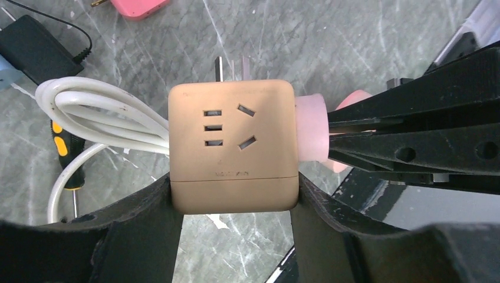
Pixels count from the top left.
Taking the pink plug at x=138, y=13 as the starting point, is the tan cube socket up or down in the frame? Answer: Down.
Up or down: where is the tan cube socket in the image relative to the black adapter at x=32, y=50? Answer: Down.
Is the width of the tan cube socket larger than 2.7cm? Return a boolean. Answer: True
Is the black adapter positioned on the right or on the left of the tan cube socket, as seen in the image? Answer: Left.
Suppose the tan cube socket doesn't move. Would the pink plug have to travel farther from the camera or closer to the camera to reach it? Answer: Closer.
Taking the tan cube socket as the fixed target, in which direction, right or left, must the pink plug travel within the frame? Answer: Right.
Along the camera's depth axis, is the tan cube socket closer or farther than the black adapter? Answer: Closer.
